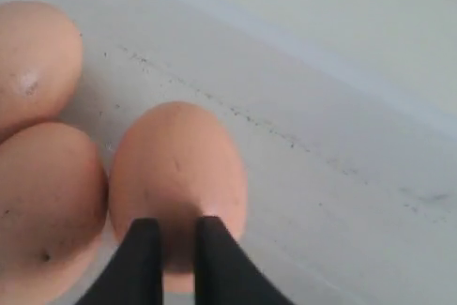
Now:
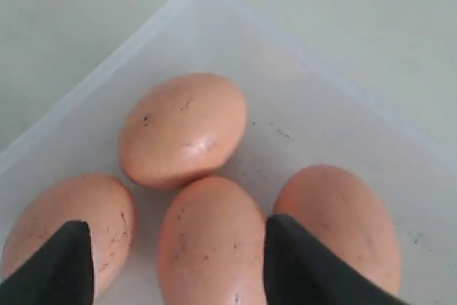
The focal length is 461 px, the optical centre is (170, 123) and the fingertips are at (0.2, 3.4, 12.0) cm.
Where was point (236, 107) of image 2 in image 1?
[59, 36]
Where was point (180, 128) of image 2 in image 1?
out of view
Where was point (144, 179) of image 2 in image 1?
out of view
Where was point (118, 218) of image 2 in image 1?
out of view
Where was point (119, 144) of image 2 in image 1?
out of view
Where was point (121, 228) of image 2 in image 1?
out of view
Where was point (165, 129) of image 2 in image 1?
out of view
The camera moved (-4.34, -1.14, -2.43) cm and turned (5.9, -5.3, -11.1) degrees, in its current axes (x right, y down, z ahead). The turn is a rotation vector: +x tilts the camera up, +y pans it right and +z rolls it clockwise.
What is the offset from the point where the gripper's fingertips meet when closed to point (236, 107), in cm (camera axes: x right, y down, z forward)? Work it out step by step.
In image 1: (59, 36)
Lens distortion: small
Corrected for the turn = (59, 36) rotated by (-5.9, 5.3, 11.1) degrees = (118, 70)
Parallax in x = 118 - 236 = -118 px
Pixels from centre = 118 - 170 = -52 px
Depth = (focal length * move right - pixels from centre * move ahead) / parallax = (461 * (-4.34) - (-52) * (-2.43)) / (-118) = (-2000.74 - 126.36) / (-118) = -2127.1 / (-118) = 18.0 cm
Right of the camera = (x - centre x) * depth / focal length = (236 - 170) * 18.0 / 461 = 2.6 cm
Down from the camera = (y - centre y) * depth / focal length = (107 - 123) * 18.0 / 461 = -0.6 cm
From the fingertips = (right, down, depth) - fingertips = (2.6, -0.6, 18.0) - (0.2, 3.4, 12.0) = (2.4, -4.0, 6.0) cm
If I closed now, would that point be between the fingertips? no
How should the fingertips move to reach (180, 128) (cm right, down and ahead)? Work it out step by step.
In image 1: out of view, so can't triangulate
Depth ~ 17.0 cm
Right of the camera = (x - centre x) * depth / focal length = (180 - 170) * 17.0 / 461 = 0.4 cm
Down from the camera = (y - centre y) * depth / focal length = (128 - 123) * 17.0 / 461 = 0.2 cm
From the fingertips = (right, down, depth) - fingertips = (0.4, 0.2, 17.0) - (0.2, 3.4, 12.0) = (0.2, -3.2, 5.0) cm
If I closed now, would that point be between the fingertips? no
